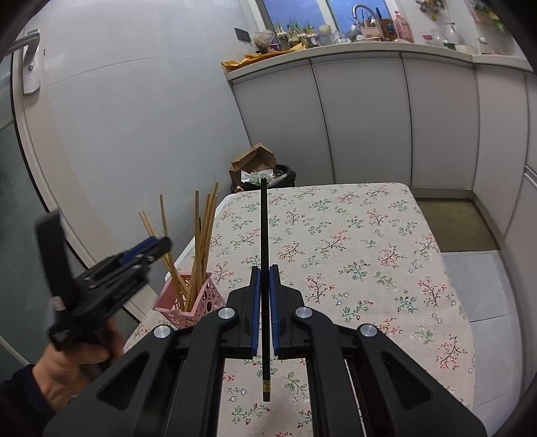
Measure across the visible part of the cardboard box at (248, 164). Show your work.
Actual size ~ 20.6 cm
Opposite edges: (229, 173), (272, 153)
Apparent size = sqrt((272 - 229)**2 + (173 - 153)**2) = 47 px
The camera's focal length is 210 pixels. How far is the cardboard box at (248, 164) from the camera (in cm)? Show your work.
Depth = focal length * actual size / apparent size = 210 * 20.6 / 47 = 92.0 cm
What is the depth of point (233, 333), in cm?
6.7
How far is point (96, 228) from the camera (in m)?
0.293
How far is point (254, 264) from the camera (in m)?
0.419
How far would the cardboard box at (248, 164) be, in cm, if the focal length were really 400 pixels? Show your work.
Depth = focal length * actual size / apparent size = 400 * 20.6 / 47 = 175.3 cm
